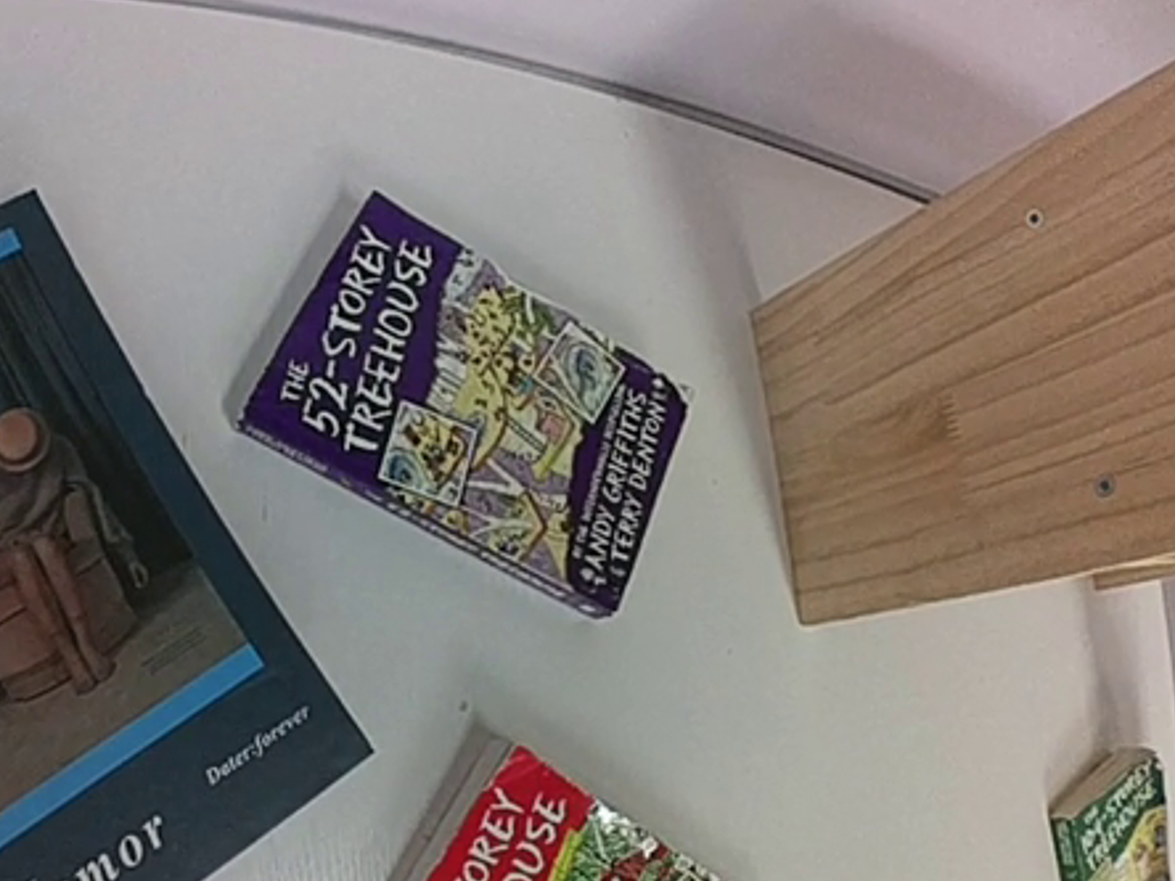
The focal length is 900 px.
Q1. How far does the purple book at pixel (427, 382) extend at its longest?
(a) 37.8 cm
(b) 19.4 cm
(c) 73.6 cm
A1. b

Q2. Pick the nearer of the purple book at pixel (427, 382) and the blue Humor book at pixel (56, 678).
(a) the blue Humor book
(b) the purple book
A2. a

